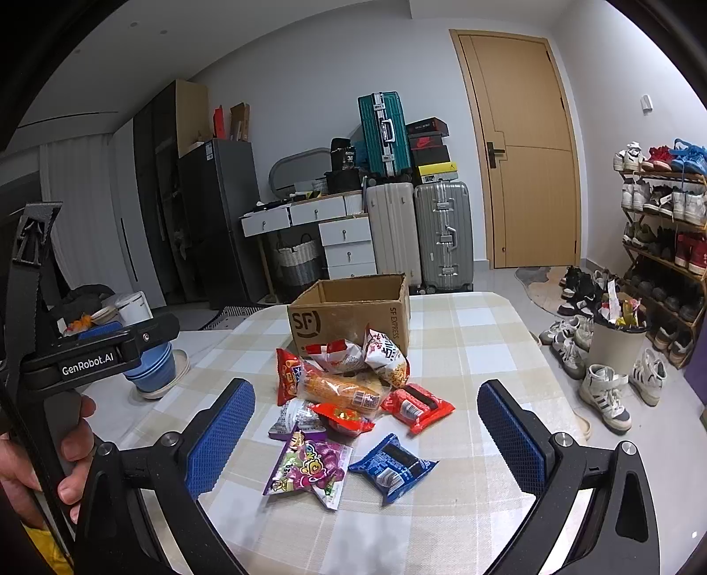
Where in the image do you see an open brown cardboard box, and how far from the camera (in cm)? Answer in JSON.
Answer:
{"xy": [354, 309], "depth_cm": 47.1}

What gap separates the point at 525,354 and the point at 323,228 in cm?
195.2

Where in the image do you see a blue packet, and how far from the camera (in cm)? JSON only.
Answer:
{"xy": [391, 462], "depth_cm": 26.9}

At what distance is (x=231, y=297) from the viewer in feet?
8.02

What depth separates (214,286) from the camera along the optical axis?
245.9 centimetres

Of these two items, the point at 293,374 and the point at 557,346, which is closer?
the point at 293,374

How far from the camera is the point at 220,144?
6.198 ft

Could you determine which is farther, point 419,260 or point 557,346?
point 419,260

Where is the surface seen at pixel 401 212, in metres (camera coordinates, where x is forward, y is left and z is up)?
(1.974, -0.275, 0.720)

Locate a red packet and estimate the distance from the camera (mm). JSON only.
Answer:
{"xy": [418, 407], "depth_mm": 342}

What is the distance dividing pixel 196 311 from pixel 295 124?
2.22 metres

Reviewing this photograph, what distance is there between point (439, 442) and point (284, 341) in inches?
17.10

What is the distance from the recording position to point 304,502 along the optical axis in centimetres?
25.2

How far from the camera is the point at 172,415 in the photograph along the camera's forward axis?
40.0 centimetres

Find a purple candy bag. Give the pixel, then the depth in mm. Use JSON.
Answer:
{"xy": [309, 465], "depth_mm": 273}

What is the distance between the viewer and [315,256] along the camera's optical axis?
2360 millimetres

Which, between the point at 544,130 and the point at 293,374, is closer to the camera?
the point at 293,374

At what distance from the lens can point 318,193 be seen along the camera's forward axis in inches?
82.01

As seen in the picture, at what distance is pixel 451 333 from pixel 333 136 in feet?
8.03

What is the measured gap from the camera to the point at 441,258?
2054mm

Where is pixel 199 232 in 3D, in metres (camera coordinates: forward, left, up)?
(2.230, 1.619, 0.725)
